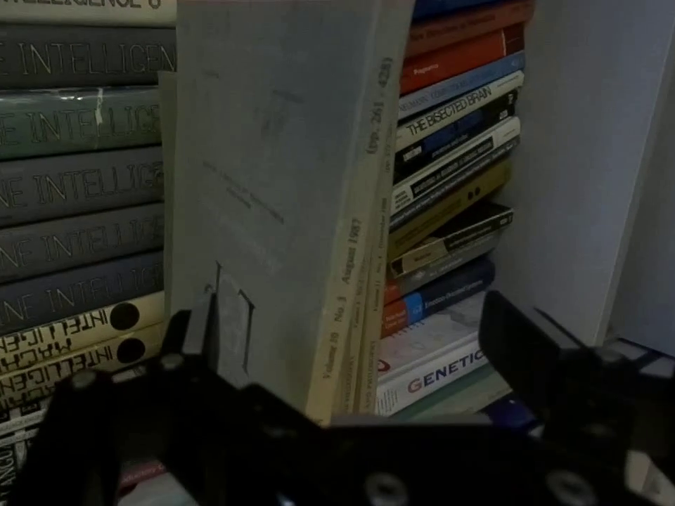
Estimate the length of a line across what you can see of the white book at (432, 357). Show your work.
True size ~ 8.0 cm
Endpoints: (415, 323), (446, 384)
Size in the image = sqrt((446 - 415)**2 + (384 - 323)**2) = 68 px
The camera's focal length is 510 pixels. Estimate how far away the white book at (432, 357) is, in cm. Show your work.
Distance from the camera = focal length * true size / size in the image = 510 * 8.0 / 68 = 60.0 cm
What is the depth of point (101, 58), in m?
0.341
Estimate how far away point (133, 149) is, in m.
0.365
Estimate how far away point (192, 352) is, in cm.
12.3
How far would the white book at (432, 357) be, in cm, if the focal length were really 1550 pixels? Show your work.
Distance from the camera = focal length * true size / size in the image = 1550 * 8.0 / 68 = 182.4 cm
